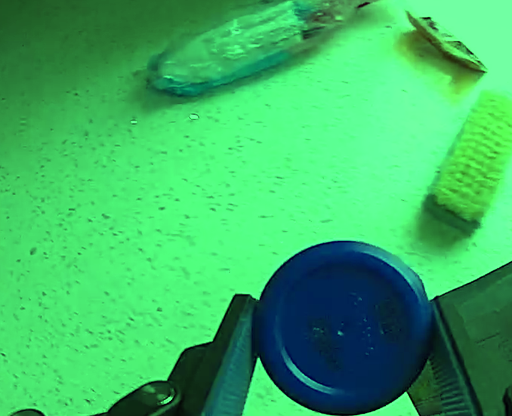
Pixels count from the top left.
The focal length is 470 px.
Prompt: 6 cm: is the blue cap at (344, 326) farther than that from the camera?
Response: yes

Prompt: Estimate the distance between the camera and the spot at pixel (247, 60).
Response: approx. 28.1 cm

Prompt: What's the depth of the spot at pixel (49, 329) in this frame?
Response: approx. 22.9 cm

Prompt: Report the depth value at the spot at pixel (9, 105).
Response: approx. 29.5 cm

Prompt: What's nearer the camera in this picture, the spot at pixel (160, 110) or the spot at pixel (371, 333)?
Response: the spot at pixel (371, 333)

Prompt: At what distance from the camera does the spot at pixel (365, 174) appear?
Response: approx. 26.1 cm

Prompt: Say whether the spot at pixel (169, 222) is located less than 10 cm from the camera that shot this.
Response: no

